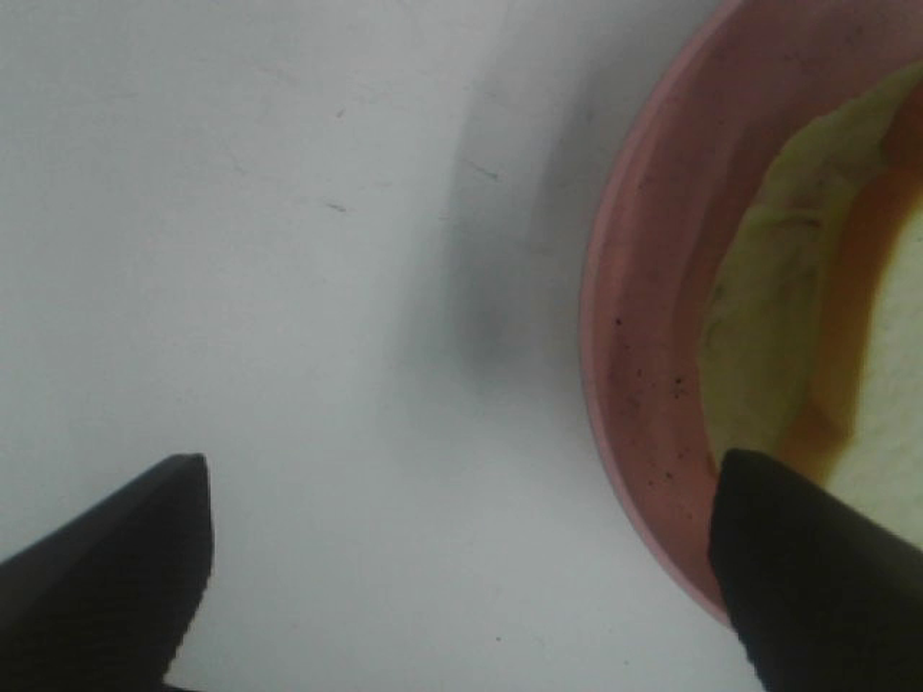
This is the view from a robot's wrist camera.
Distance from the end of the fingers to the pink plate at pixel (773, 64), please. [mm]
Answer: 150
